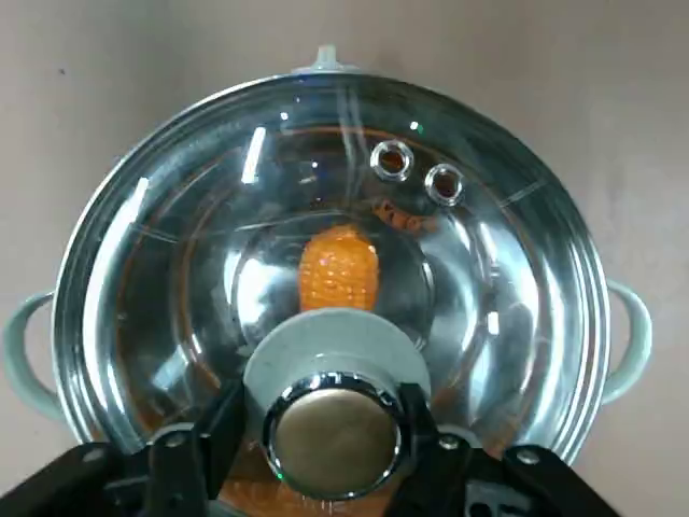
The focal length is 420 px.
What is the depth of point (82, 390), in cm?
18.3
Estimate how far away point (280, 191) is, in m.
0.205
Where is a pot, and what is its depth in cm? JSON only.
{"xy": [633, 330], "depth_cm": 20.8}
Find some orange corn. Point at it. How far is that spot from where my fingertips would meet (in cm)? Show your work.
Where the fingertips would meet: at (324, 400), depth ≈ 15.6 cm
Orange corn: at (338, 268), depth ≈ 20.7 cm
Ahead = object depth - fingertip depth = 20.7 - 15.6 = 5.1 cm
Right of the fingertips ≈ 0.4 cm
Down from the fingertips ≈ -4.9 cm
Total distance = √(ahead² + right² + down²) = √(5.1² + 0.4² + (-4.9)²) = 7.1 cm
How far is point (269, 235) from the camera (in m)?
0.215
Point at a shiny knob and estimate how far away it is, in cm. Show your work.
Position in the image: (336, 432)
Edges: (265, 436), (401, 436)
Size in the image = 401 - 265 = 136 px
Real size ≈ 4.2 cm
Distance from the camera = focal length · real size / size in the image = 420 · 4.2 / 136 = 13.0 cm
